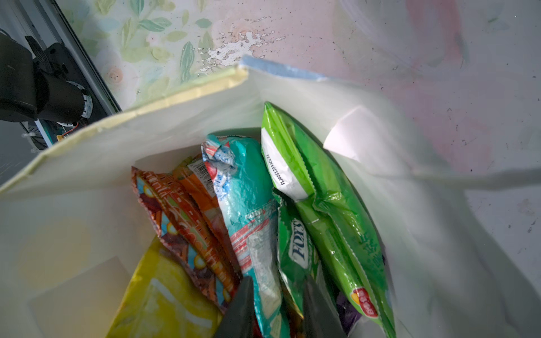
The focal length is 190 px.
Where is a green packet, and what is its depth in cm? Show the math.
Pixel: (307, 175)
Edge pixels: (309, 233), (360, 201)
Size in pixels = √((360 - 309)² + (233 - 201)²) = 60 px
Real size ≈ 4.5 cm
Depth = focal length · real size / size in pixels = 190 · 4.5 / 60 = 14.2 cm
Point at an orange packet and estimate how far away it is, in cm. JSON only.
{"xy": [194, 183], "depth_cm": 16.1}
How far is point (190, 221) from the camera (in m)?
0.139
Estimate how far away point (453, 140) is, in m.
0.314
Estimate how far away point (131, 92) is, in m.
0.327
